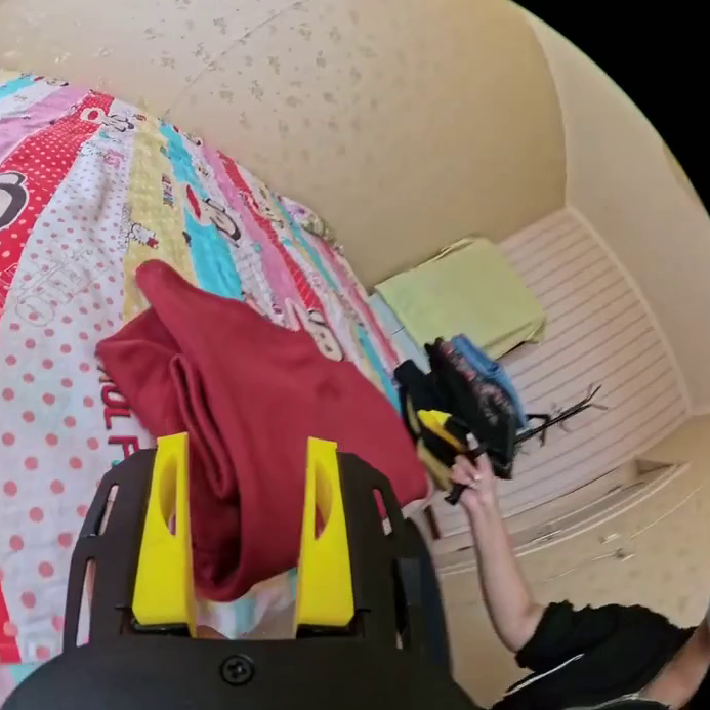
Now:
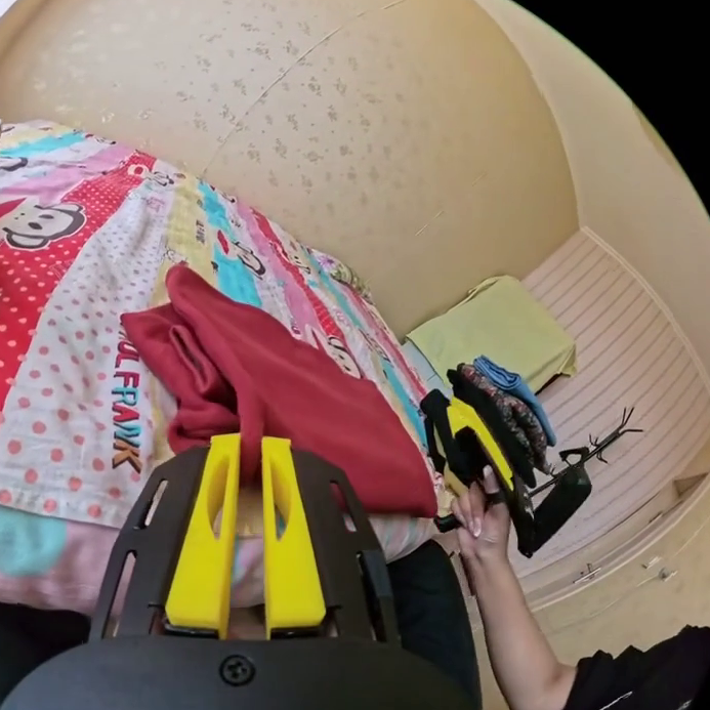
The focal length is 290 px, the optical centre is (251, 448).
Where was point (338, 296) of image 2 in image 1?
[312, 253]
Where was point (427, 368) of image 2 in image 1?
[394, 322]
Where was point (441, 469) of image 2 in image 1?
[414, 445]
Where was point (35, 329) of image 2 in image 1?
out of view
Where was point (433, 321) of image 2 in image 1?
[403, 275]
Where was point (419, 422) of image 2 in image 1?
[394, 393]
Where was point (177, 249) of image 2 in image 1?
[143, 221]
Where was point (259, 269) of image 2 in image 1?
[234, 233]
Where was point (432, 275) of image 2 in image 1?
[407, 230]
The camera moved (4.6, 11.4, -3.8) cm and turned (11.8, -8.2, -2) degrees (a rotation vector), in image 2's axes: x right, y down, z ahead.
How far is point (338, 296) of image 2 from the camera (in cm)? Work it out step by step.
Match in image 1: (312, 253)
Lens distortion: too large to triangulate
Depth by eye ≈ 131.2 cm
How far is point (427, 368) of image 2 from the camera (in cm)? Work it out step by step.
Match in image 1: (394, 322)
Lens distortion: too large to triangulate
Depth by eye ≈ 225.0 cm
